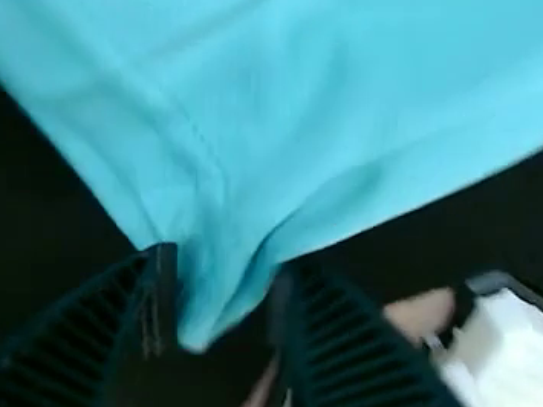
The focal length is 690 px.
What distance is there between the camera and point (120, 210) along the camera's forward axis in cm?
14.5

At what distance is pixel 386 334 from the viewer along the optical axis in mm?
104

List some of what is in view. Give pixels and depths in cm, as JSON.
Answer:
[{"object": "turquoise shirt", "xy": [299, 28], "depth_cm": 13.6}]

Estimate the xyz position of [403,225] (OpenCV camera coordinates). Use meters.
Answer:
(0.034, 0.006, 0.179)

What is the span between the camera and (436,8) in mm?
139

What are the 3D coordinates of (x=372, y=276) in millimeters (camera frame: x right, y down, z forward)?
(27, 19, 187)

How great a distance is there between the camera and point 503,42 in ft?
0.462

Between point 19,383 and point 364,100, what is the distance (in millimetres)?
84

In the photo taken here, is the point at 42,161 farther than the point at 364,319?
Yes

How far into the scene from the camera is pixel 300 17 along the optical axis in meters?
0.136

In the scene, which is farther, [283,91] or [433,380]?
[283,91]

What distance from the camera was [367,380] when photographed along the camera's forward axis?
0.314 ft

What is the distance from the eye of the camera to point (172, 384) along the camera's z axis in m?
0.196

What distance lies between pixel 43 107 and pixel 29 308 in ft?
0.203

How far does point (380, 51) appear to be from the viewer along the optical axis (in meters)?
0.139

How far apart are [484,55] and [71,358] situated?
0.098m

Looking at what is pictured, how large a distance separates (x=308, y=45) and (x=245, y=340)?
89 millimetres

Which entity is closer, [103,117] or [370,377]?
[370,377]
